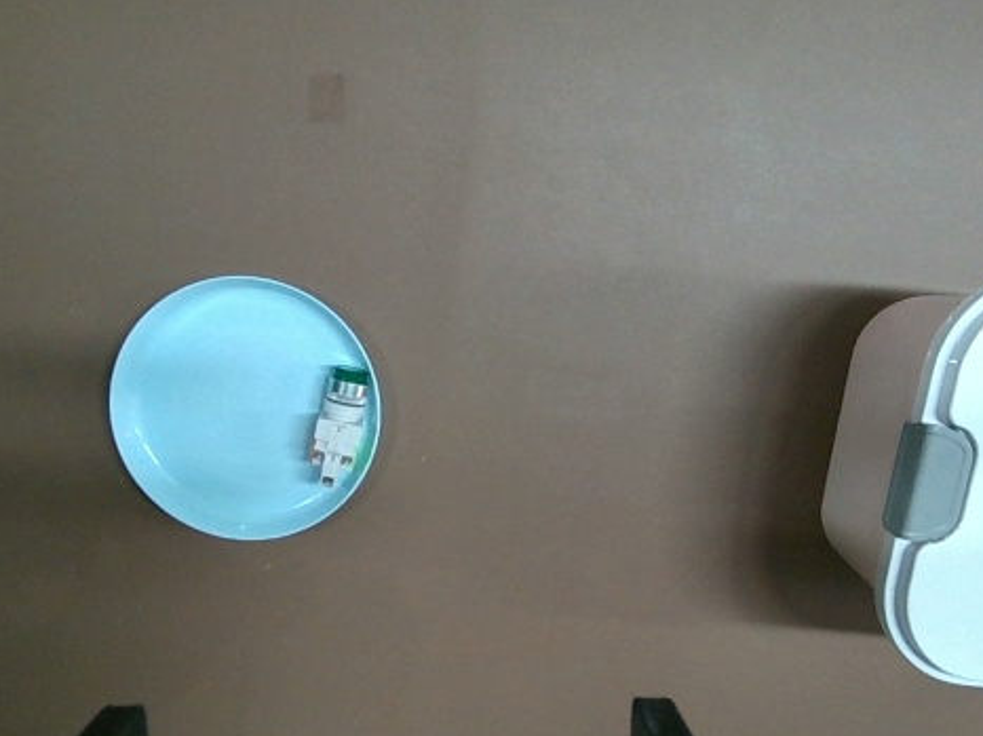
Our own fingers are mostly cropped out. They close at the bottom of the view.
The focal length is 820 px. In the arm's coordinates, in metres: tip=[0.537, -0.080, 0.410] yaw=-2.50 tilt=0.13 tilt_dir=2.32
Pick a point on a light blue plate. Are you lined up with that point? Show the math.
Light blue plate: at (220, 372)
Where the gripper would land: (422, 372)
Offset right in the image: about -0.140 m
Offset up in the image: about 0.005 m
Image right, in the arm's axes = (cos(yaw), sin(yaw)) = (cos(-2.50), sin(-2.50)) = (-0.801, -0.598)
Image up, in the arm's axes = (-sin(yaw), cos(yaw)) = (0.598, -0.801)
Move = offset right * image right + offset up * image up = -0.140 * (-0.801, -0.598) + 0.005 * (0.598, -0.801) = (0.115, 0.080) m
New position = tip + move = (0.537, -0.080) + (0.115, 0.080) = (0.652, 0.000) m
Length of the move = sqrt(0.115^2 + 0.080^2) = 0.140 m
Lined up (within 0.02 m)? 0.140 >= 0.02, so no
